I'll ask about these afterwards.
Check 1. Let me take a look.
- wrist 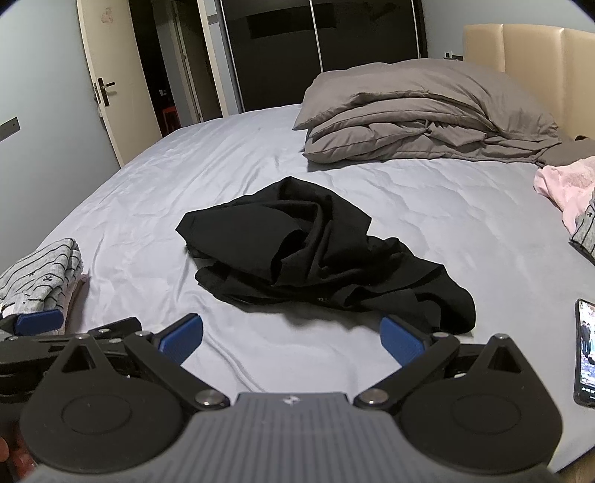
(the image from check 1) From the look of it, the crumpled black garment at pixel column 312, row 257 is two hundred eighty-seven millimetres from the camera.
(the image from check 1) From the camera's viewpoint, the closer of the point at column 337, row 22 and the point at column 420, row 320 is the point at column 420, row 320.
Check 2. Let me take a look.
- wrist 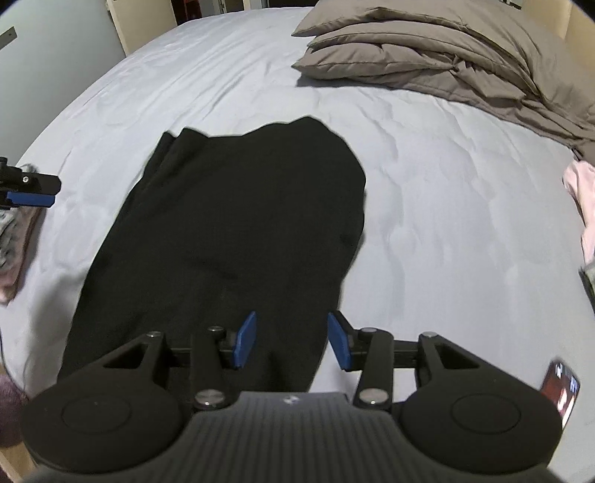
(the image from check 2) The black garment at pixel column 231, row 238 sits two hundred eighty-four millimetres from the camera.
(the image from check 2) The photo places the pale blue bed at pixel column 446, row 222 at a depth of three hundred four millimetres.
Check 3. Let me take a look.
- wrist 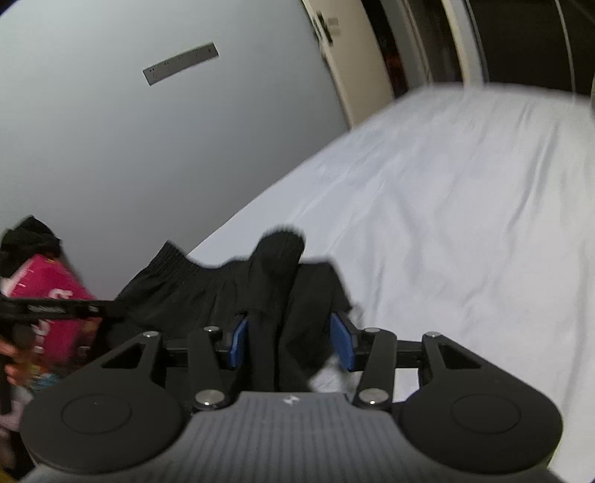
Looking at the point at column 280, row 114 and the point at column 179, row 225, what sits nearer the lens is the point at column 179, row 225.
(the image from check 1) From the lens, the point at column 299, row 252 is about two hundred eighty-three millimetres away.
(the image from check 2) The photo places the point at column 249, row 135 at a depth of three hundred sixty-three millimetres.
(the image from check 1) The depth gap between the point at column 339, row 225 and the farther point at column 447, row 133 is three hundred twenty-five millimetres.
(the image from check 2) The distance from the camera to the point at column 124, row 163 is four hundred one millimetres.
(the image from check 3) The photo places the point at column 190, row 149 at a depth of one thousand two hundred seventy-three millimetres.
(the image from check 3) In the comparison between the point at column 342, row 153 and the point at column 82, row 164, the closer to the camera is the point at column 342, row 153.
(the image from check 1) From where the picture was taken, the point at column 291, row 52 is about one thousand nine hundred ninety-three millimetres away.
